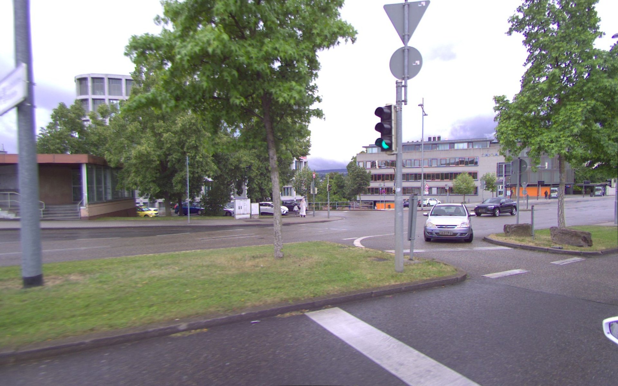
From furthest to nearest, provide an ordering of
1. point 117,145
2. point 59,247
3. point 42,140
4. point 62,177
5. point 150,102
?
1. point 42,140
2. point 62,177
3. point 117,145
4. point 59,247
5. point 150,102

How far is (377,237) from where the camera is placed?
12695 millimetres

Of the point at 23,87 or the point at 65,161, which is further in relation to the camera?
the point at 65,161

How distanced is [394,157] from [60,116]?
3586 cm

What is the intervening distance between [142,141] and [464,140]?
239 feet

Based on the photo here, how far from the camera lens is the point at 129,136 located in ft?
67.6

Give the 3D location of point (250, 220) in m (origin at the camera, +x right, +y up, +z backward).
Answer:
(-4.01, -1.60, -20.79)

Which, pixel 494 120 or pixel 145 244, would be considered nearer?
pixel 145 244

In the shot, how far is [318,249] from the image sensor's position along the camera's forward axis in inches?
342

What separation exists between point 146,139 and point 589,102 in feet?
68.8

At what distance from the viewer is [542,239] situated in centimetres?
1023

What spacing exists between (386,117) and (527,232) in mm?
9468

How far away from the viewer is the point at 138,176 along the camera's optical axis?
19418mm

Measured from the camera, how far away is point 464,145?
7429 cm

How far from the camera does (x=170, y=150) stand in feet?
64.7

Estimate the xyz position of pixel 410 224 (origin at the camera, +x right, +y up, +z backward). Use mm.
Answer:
(2262, -627, -7245)

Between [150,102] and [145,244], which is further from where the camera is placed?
[145,244]

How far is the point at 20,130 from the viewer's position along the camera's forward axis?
4.52 meters

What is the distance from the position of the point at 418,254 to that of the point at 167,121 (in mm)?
19327

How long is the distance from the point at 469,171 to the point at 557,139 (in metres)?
68.4

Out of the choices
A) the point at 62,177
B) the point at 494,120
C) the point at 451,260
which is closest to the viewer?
the point at 451,260

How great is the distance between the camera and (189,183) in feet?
77.0

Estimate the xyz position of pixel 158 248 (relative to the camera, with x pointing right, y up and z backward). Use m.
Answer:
(-4.89, -1.63, -10.16)
